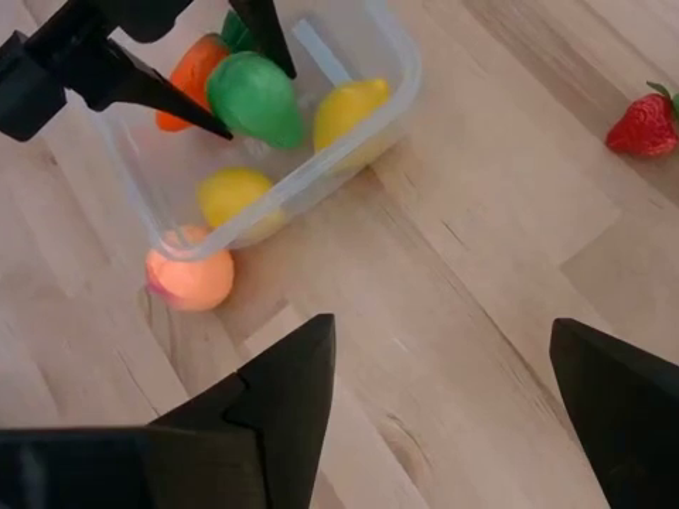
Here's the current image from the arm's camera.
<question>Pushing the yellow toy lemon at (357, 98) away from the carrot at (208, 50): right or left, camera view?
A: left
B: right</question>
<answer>B</answer>
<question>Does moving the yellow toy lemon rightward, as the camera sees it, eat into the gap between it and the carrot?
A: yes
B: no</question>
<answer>B</answer>
